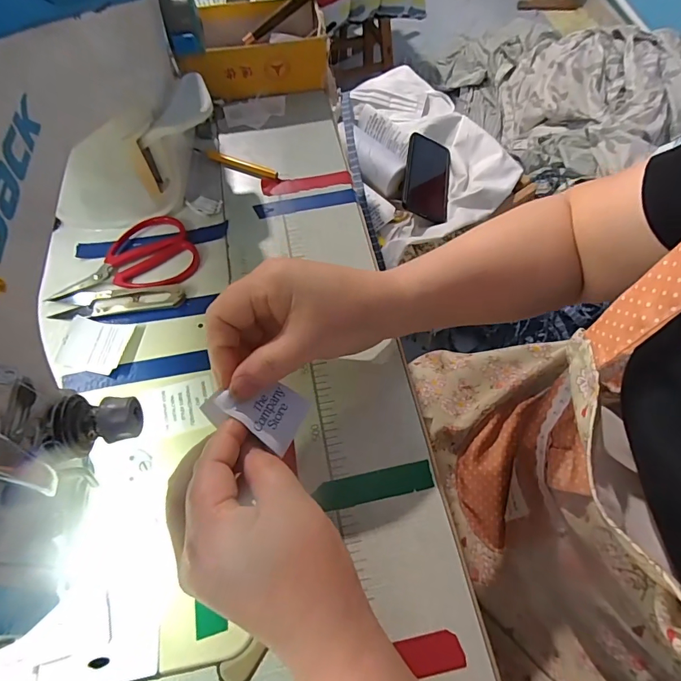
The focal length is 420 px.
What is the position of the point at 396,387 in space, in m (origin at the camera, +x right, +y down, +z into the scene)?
(0.039, 0.033, 0.297)

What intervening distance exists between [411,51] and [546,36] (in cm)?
53.5

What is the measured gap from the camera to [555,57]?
4.386 feet

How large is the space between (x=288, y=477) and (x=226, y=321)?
0.088 meters

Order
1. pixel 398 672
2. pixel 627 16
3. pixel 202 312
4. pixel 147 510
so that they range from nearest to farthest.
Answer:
1. pixel 398 672
2. pixel 147 510
3. pixel 202 312
4. pixel 627 16

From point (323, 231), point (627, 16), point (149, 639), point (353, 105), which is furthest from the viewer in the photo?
point (627, 16)

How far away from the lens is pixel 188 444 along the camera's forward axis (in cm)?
28.0

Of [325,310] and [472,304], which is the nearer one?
[325,310]

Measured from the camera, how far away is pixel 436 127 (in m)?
0.725

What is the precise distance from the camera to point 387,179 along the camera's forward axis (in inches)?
27.30

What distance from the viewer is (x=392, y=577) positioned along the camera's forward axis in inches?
9.60

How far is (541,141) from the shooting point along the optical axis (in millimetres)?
1349

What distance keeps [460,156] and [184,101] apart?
532mm

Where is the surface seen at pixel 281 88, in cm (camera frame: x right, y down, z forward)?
(-6.2, -26.4, 44.3)

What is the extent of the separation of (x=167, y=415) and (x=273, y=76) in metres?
0.354

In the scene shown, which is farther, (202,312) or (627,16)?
(627,16)

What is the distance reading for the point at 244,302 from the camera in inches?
8.83

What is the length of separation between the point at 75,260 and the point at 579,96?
152.1 centimetres

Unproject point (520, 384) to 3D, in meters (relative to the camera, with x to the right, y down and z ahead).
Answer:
(0.179, 0.044, 0.420)

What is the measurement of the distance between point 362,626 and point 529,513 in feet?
0.822

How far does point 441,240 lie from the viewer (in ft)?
2.043

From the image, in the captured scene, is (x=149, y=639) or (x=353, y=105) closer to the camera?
(x=149, y=639)

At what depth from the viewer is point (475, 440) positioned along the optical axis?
1.366 feet
